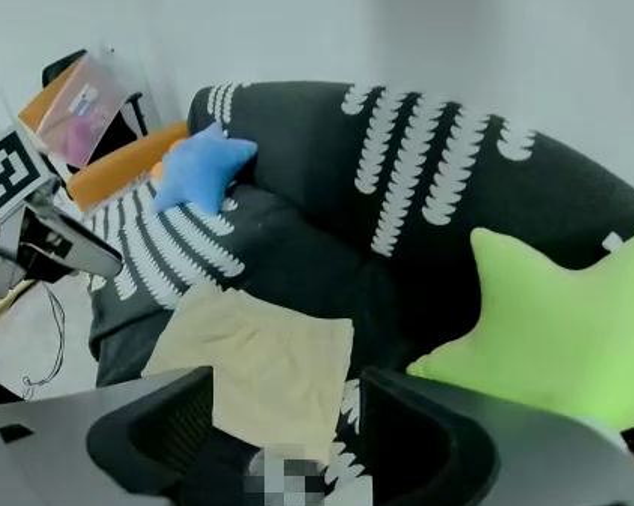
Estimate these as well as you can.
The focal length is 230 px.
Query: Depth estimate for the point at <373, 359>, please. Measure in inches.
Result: About 11.7 inches.
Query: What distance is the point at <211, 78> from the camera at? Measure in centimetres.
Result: About 68.4 centimetres.
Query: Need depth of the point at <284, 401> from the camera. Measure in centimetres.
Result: About 25.7 centimetres.
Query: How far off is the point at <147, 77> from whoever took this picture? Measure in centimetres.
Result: About 109.0 centimetres.
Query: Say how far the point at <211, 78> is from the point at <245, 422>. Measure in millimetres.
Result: About 1037 millimetres.
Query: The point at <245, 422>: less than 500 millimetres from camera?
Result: Yep.
